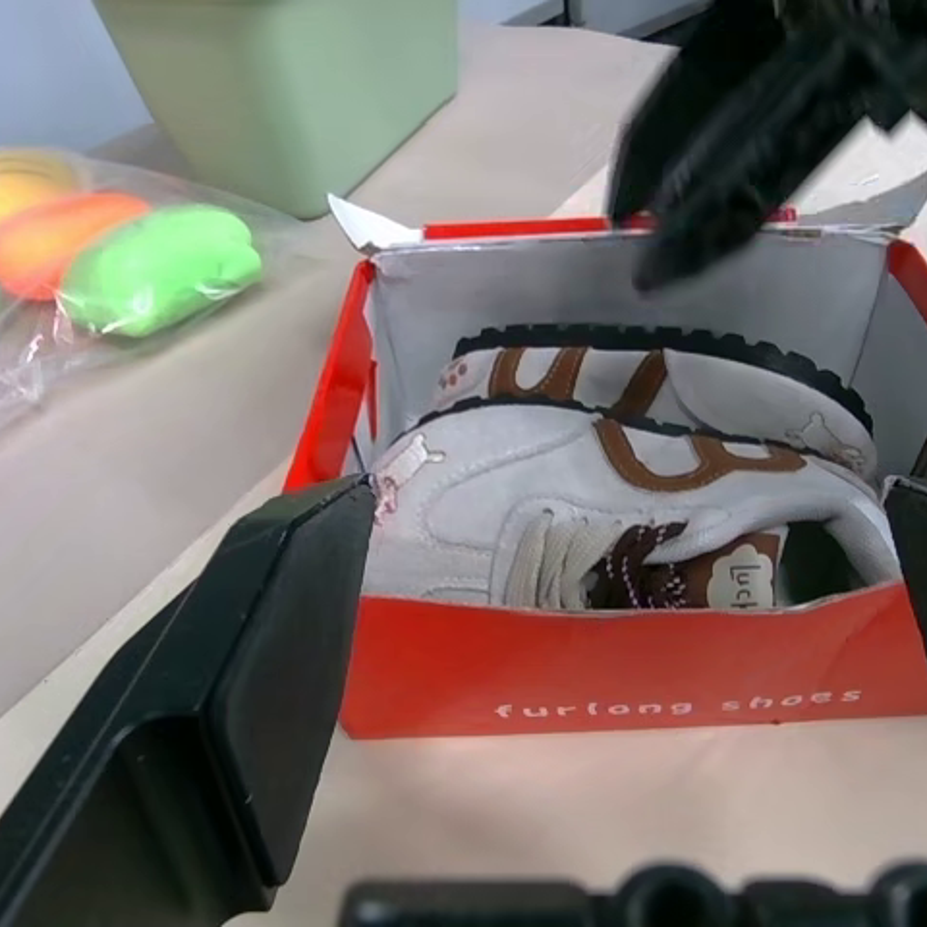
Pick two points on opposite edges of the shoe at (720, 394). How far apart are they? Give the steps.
Real size ~ 13.5 cm
Opposite edges: (456, 351), (869, 419)
Size in the image = sqrt((869 - 456)**2 + (419 - 351)**2) = 419 px
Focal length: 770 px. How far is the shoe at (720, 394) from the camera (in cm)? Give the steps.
Depth = focal length * real size / size in the image = 770 * 13.5 / 419 = 24.8 cm
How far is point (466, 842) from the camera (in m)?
0.196
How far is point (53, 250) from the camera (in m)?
0.389
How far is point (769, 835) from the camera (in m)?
0.193
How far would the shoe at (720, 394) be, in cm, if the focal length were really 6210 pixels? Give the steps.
Depth = focal length * real size / size in the image = 6210 * 13.5 / 419 = 200.1 cm
